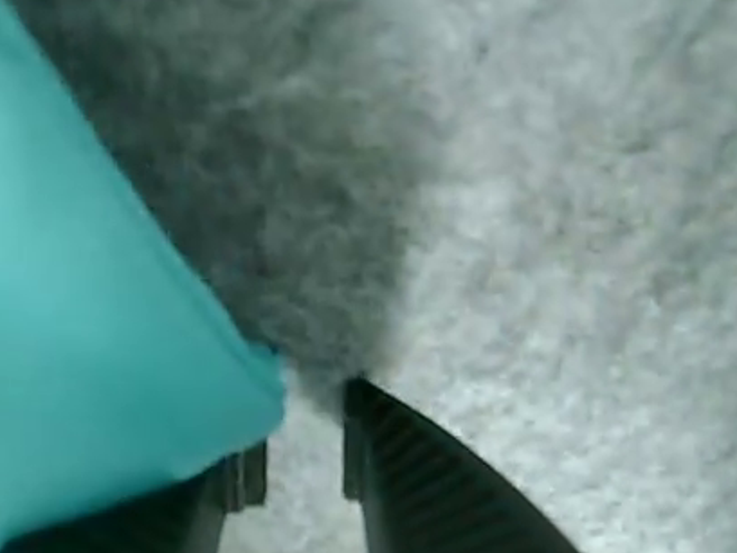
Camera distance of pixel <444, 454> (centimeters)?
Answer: Roughly 10.7 cm.
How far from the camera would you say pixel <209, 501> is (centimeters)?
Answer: Roughly 10.6 cm.
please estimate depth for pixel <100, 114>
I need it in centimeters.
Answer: Roughly 8.7 cm.
